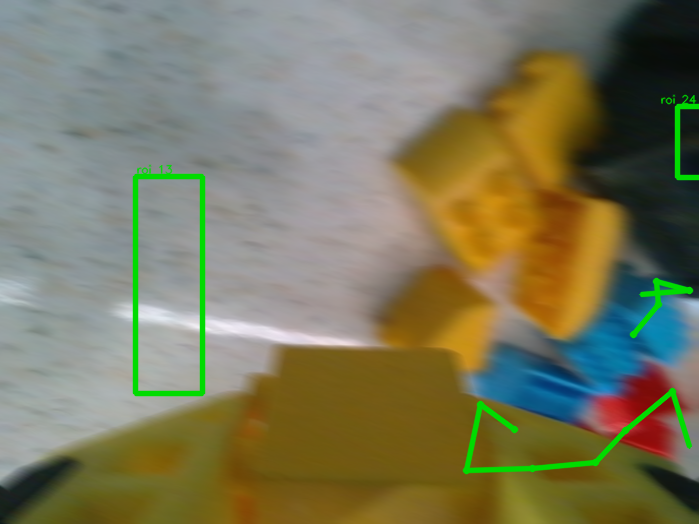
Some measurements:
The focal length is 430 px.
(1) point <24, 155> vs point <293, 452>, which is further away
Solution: point <24, 155>
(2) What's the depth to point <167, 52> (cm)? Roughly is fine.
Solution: 11
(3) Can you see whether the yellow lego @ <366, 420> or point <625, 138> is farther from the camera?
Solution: point <625, 138>
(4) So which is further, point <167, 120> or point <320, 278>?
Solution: point <320, 278>
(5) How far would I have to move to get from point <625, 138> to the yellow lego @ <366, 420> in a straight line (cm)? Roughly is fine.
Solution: 13
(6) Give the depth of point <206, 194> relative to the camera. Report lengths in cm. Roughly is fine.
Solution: 13
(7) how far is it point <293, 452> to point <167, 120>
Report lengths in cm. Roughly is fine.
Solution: 10
